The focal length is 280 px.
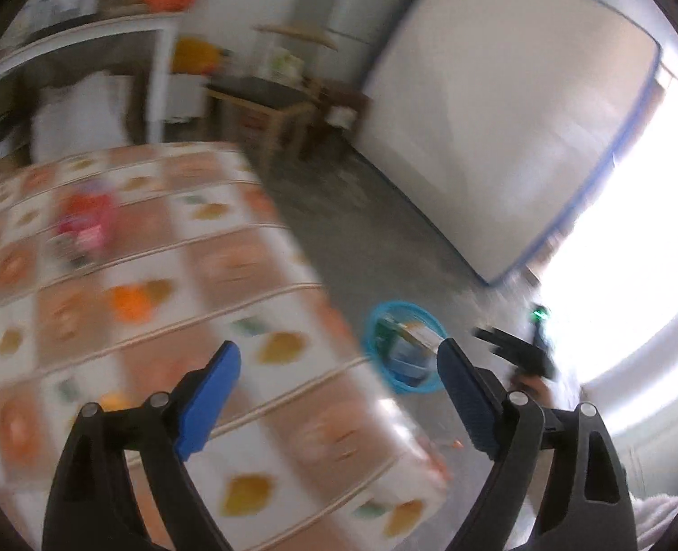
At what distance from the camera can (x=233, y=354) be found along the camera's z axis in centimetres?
11.1

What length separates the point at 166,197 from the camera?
0.310 meters

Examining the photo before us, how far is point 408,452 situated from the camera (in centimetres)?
22.1

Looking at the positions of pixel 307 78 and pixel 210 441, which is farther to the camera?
pixel 307 78

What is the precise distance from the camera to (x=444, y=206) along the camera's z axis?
54.29 inches

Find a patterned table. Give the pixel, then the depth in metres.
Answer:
(159, 308), 0.222 metres

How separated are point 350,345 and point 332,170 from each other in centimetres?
135.7

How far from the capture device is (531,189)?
1019mm

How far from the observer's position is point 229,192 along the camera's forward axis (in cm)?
35.7

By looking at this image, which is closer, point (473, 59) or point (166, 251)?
point (166, 251)

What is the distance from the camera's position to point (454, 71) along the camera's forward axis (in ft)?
3.608

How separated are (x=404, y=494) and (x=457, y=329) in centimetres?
93.3

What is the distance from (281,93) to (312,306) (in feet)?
3.577

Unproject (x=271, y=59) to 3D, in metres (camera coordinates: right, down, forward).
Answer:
(-0.497, -1.578, 1.515)

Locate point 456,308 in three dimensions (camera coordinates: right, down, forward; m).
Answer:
(0.501, 0.144, 1.103)

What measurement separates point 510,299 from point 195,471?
5.220ft

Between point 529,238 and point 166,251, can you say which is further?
point 529,238

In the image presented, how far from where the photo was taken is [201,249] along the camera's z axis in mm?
284
